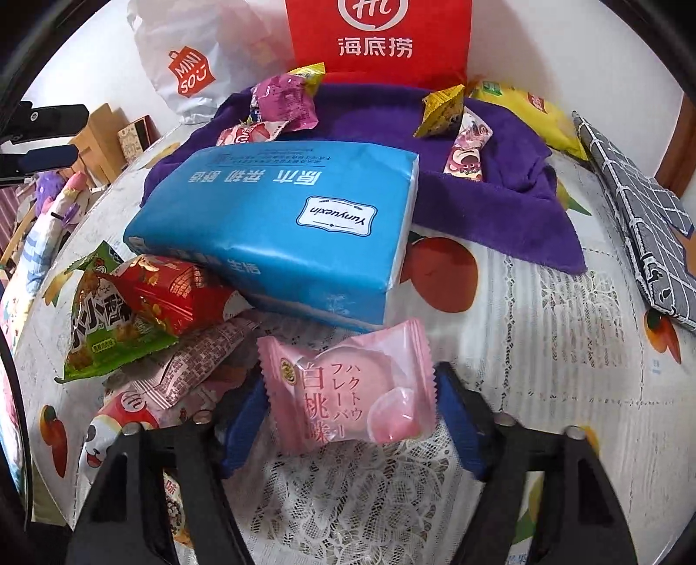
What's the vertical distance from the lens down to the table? 12.3 centimetres.
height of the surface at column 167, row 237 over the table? 5.4 centimetres.
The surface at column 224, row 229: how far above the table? 5.6 centimetres.
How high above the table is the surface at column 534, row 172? 3.6 centimetres.
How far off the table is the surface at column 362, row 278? 5.3 centimetres.
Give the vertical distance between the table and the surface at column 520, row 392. 0.0 centimetres.
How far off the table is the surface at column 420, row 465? 0.0 centimetres.
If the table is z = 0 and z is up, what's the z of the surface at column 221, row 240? 5.5 centimetres.
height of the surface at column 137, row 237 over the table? 5.3 centimetres.
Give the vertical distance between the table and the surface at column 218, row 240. 5.5 centimetres.
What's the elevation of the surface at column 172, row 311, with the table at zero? 5.7 centimetres.
